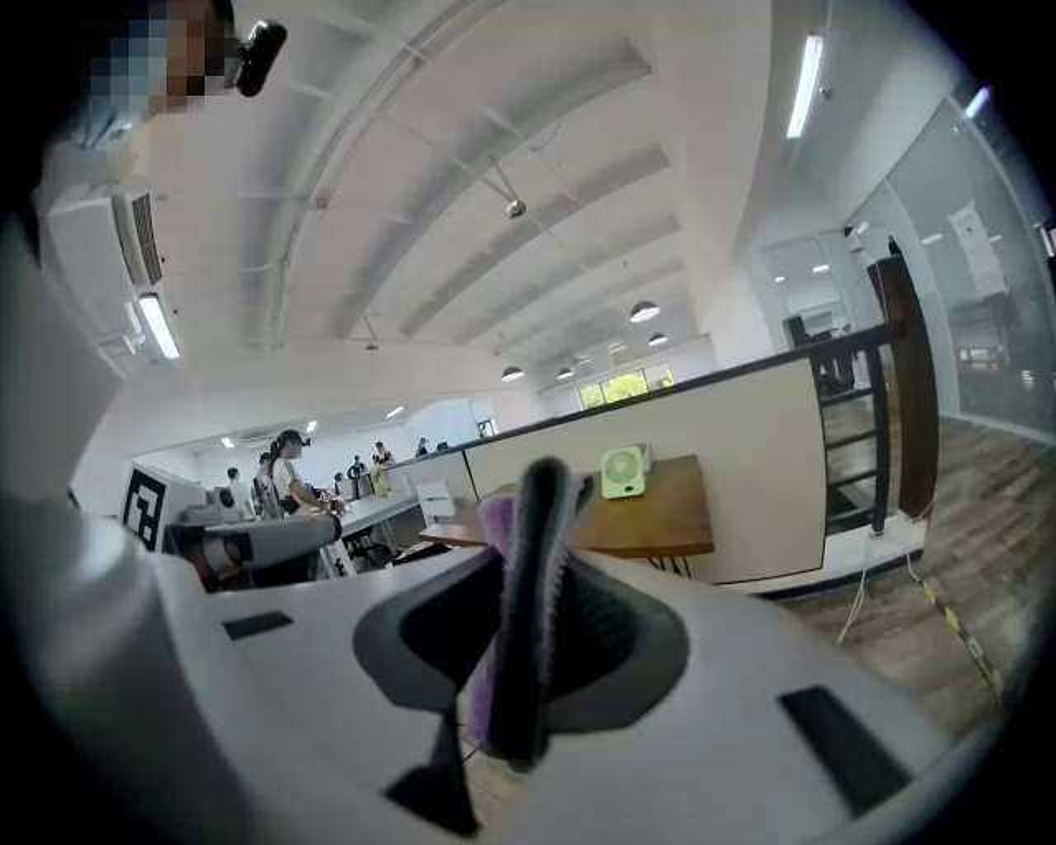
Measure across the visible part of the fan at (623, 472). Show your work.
Physical size ~ 14.0 cm
Opposite edges: (601, 472), (645, 472)
Apparent size = 645 - 601 = 44 px
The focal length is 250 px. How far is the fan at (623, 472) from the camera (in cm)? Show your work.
Distance from the camera = focal length * physical size / apparent size = 250 * 14.0 / 44 = 79.5 cm
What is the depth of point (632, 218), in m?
3.124
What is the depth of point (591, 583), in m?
0.072
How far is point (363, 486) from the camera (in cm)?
257.4
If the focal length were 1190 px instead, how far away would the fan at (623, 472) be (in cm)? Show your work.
Distance from the camera = focal length * physical size / apparent size = 1190 * 14.0 / 44 = 378.6 cm
